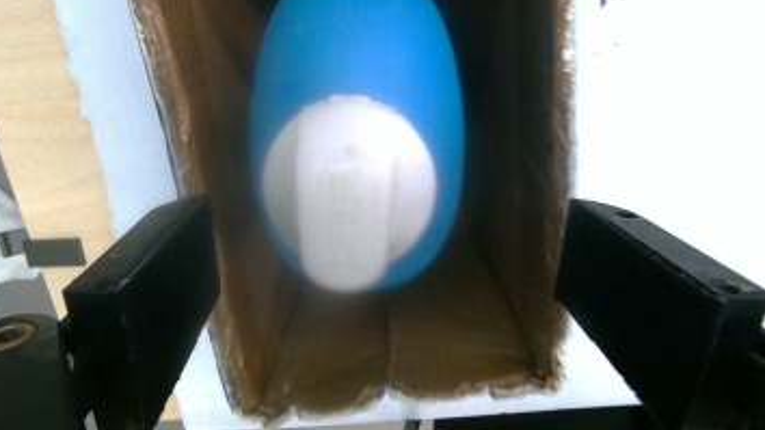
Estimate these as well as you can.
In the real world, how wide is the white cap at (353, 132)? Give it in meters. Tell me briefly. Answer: From the image, the width of the white cap at (353, 132) is estimated at 0.031m.
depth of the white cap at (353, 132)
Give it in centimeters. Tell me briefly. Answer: The distance from the camera to the white cap at (353, 132) is 8.0cm.
